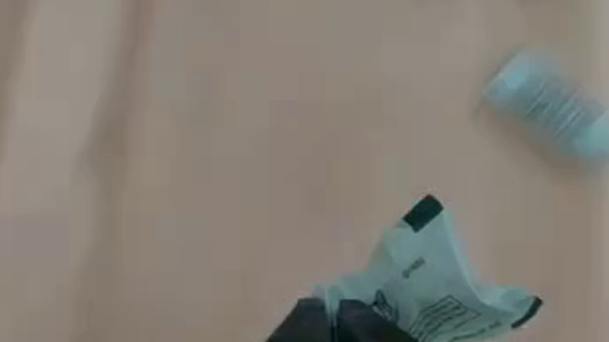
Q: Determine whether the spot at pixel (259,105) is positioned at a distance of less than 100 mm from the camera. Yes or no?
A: No.
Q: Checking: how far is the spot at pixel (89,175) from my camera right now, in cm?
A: Around 21.3 cm.
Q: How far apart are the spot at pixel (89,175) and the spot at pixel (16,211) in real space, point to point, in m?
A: I'd say 0.029 m.
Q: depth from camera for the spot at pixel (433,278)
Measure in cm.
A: About 10.6 cm from the camera.
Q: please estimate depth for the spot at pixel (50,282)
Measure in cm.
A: About 19.8 cm.
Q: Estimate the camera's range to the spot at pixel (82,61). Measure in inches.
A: Approximately 9.0 in.
